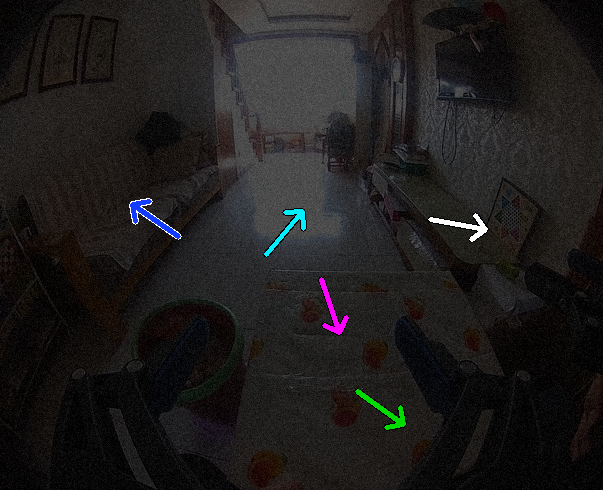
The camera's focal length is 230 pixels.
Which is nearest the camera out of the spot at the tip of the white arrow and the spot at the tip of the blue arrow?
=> the spot at the tip of the white arrow
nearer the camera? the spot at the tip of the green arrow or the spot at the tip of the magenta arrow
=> the spot at the tip of the green arrow
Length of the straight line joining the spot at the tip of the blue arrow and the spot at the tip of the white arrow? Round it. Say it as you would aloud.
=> two hundred twenty-four centimetres
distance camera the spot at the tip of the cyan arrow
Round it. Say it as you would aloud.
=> two hundred four centimetres
